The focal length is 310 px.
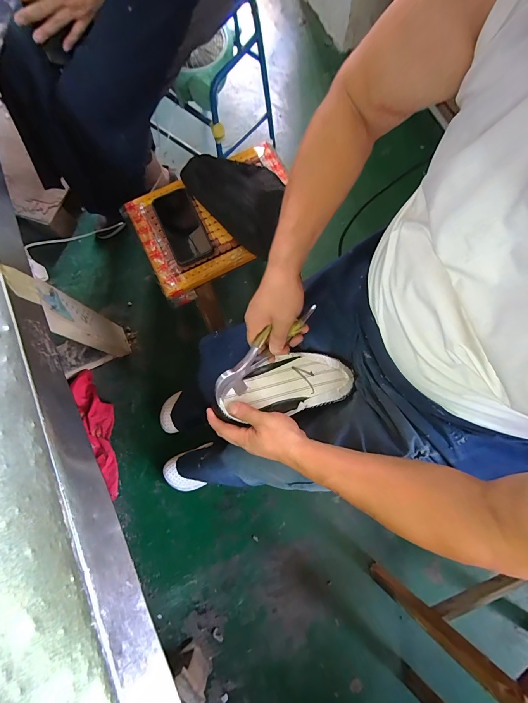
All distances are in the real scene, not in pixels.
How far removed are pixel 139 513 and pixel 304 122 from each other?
5.588 feet

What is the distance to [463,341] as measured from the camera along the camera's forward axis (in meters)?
0.29

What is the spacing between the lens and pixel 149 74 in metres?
0.70

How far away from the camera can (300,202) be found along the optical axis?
0.37 m

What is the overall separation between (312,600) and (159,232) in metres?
1.07

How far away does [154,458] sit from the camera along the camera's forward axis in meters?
1.00

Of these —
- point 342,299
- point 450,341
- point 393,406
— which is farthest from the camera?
point 342,299

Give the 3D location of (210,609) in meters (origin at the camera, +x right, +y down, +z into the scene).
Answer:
(-0.160, 0.768, 0.910)

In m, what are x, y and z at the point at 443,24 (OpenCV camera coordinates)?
(0.135, -0.247, 0.230)

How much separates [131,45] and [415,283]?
31.67 inches

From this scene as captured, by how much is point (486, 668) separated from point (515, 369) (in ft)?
2.13

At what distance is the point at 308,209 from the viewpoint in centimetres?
37.0

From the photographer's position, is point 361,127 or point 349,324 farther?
point 349,324

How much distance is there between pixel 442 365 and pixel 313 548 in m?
0.86

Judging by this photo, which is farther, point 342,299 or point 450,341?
point 342,299

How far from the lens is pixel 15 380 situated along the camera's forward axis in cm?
33.7

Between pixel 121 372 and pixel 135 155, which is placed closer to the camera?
pixel 135 155

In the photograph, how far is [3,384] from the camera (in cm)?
33.6

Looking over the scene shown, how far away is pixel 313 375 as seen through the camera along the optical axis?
47.5 cm

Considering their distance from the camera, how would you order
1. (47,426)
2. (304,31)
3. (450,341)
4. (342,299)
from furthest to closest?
(304,31), (342,299), (47,426), (450,341)

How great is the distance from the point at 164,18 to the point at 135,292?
757 mm

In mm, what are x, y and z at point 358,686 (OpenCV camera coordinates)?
(261, 929, 846)

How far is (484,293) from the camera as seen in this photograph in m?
0.27
